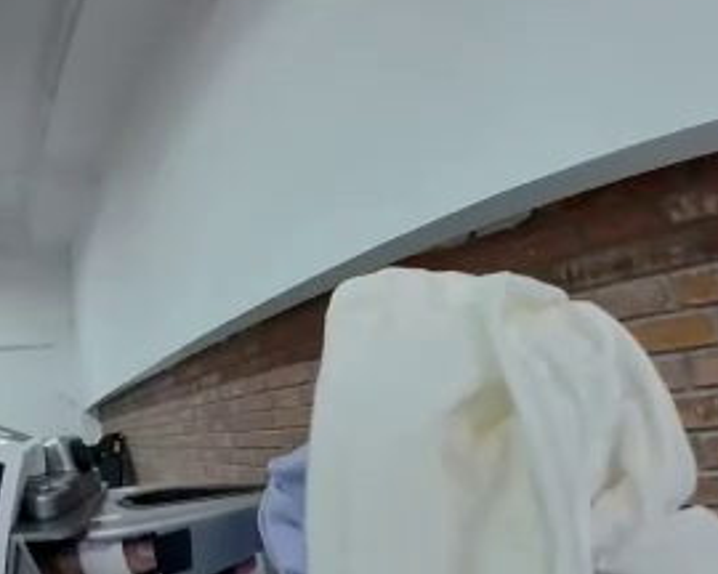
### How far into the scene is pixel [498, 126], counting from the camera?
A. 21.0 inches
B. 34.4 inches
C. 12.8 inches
A

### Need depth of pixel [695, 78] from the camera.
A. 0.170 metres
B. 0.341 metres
B

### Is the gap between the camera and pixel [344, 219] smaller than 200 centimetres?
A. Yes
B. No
A

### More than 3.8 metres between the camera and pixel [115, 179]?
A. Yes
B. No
B

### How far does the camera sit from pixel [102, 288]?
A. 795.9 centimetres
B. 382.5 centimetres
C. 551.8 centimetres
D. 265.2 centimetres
D

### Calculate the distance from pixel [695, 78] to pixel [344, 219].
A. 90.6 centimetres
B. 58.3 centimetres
B

